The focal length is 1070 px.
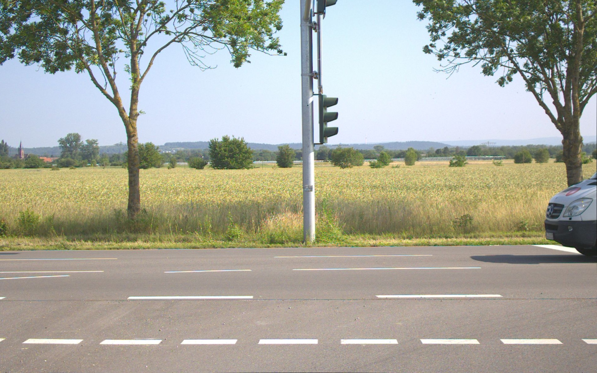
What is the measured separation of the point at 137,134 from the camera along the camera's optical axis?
33.3m

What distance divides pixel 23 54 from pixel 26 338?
89.0 ft

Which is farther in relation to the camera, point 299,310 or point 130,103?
point 130,103

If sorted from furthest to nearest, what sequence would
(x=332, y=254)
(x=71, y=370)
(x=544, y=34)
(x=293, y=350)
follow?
(x=544, y=34)
(x=332, y=254)
(x=293, y=350)
(x=71, y=370)

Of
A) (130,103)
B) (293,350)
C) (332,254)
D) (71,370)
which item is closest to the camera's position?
(71,370)

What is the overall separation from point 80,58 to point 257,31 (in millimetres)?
7084

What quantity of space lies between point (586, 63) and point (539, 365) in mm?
25166

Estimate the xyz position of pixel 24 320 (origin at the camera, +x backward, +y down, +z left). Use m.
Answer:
(-10.84, 1.39, 2.77)

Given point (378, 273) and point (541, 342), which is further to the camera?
point (378, 273)

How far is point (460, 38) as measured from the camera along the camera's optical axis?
35.5 metres

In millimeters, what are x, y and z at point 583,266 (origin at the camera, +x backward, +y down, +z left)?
(-17292, 1352, -4659)

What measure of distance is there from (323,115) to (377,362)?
55.4ft

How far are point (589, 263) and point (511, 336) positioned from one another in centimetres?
882

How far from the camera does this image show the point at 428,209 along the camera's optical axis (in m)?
37.0

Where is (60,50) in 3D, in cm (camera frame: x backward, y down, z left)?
(-3285, -405, 728)

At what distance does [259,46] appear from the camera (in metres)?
34.5

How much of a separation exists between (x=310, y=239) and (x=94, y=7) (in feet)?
51.9

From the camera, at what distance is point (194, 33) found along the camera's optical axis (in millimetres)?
32520

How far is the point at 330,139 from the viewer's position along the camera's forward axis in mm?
24984

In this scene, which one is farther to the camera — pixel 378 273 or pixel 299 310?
pixel 378 273

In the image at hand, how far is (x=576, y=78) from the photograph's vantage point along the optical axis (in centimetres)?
3339

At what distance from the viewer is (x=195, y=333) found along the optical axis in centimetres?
1000

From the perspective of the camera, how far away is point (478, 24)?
32253mm
